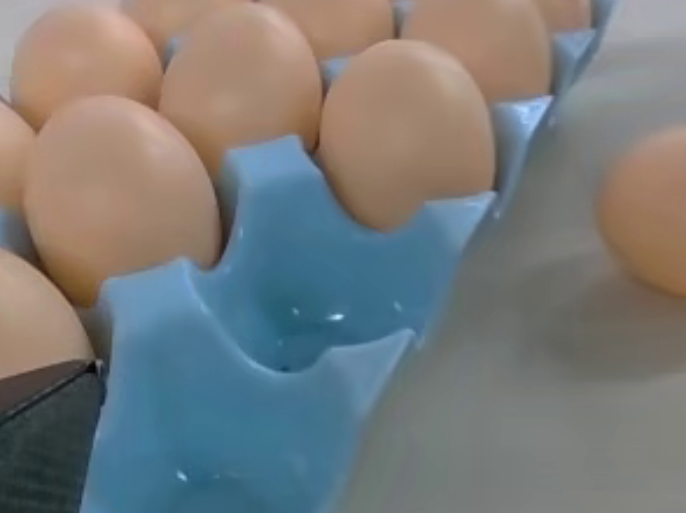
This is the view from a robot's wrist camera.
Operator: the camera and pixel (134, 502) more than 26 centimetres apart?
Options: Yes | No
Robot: No
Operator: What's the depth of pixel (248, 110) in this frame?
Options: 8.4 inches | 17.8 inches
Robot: 8.4 inches
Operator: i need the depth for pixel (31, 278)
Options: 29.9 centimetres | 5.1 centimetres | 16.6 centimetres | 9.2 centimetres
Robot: 16.6 centimetres
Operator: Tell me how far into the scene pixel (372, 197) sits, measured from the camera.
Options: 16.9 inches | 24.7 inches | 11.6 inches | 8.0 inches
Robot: 8.0 inches
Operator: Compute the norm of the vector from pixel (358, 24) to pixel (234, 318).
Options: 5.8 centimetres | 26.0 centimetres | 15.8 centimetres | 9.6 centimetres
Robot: 9.6 centimetres
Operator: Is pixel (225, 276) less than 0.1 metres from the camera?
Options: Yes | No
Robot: No
